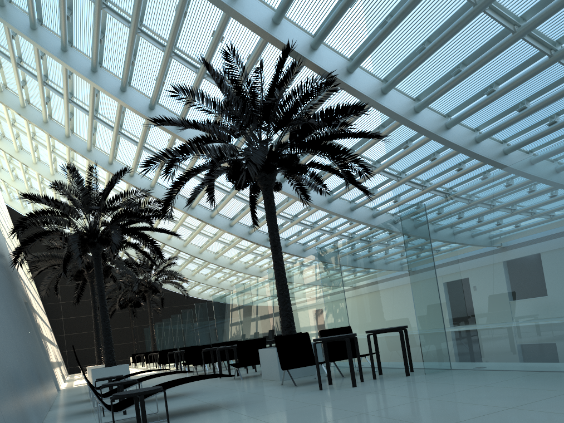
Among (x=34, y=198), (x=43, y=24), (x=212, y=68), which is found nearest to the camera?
(x=212, y=68)

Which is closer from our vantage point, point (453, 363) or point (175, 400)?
point (453, 363)

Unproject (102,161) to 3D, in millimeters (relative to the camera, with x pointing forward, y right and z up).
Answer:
(21205, -7574, 2041)

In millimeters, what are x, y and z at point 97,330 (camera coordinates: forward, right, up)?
(19004, -7441, -4746)

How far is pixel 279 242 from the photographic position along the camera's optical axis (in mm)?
10448

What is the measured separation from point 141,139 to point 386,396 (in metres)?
14.9

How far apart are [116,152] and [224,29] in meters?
10.7

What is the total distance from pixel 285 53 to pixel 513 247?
243 inches

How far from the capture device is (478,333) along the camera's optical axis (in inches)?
267

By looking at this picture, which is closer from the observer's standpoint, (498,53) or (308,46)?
(498,53)

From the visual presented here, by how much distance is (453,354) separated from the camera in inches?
284

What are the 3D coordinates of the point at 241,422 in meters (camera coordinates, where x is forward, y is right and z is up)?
(5.13, -0.45, -2.35)

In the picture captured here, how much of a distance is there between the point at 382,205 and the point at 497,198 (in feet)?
38.4

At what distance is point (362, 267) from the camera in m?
9.49

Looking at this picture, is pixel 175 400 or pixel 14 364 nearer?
pixel 14 364

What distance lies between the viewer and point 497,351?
6.46 metres

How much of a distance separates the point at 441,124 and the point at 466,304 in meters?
6.53

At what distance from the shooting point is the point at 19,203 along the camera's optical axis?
36305 millimetres

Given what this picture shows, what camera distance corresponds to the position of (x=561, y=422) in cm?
335

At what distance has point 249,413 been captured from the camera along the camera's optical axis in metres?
5.67

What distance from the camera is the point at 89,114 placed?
18.2 meters

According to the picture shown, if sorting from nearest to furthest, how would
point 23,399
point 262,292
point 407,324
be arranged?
1. point 23,399
2. point 407,324
3. point 262,292

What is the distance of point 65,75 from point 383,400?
609 inches
